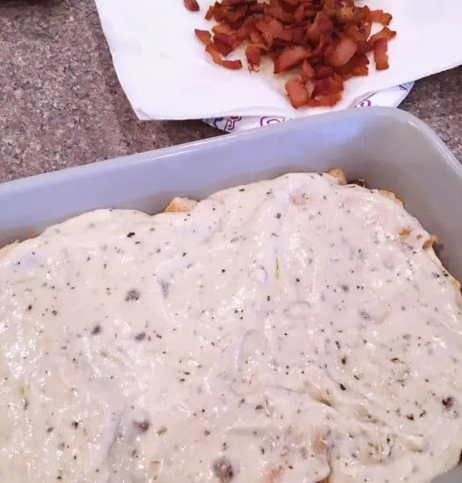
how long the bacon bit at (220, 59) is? About 23 millimetres.
